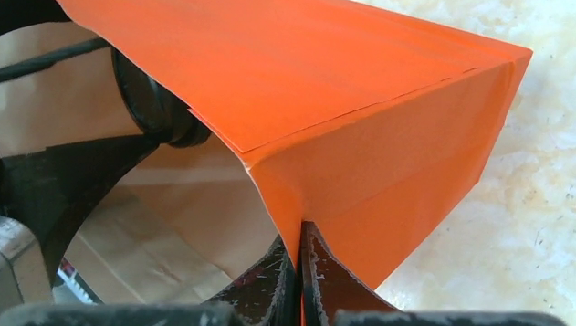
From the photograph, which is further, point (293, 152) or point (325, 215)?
point (325, 215)

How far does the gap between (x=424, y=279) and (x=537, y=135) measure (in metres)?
0.150

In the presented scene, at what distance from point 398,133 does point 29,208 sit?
167 mm

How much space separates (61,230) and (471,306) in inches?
11.40

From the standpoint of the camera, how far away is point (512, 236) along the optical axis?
0.985 feet

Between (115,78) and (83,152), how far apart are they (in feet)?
0.185

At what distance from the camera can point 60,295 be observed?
0.525 metres

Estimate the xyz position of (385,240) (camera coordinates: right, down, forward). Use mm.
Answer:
(44, 35, 173)

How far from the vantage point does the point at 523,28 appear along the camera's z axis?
33.0 cm

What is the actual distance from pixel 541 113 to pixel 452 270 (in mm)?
148

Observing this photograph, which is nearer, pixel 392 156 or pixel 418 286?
pixel 392 156

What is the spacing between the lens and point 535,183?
0.986ft

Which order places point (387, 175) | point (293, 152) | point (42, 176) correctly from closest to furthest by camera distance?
point (293, 152) < point (387, 175) < point (42, 176)

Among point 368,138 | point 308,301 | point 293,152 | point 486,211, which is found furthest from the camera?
point 486,211

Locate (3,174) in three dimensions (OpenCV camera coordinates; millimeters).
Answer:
(-139, 6, 200)

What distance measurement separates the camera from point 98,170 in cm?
21.3

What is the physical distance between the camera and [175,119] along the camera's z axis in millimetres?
245

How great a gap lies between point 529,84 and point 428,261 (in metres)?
0.171

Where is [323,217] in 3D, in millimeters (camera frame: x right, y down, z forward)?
(12, 18, 129)

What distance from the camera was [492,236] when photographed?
0.307 m

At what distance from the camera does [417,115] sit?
0.481 feet

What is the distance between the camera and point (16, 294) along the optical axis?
9.6 centimetres
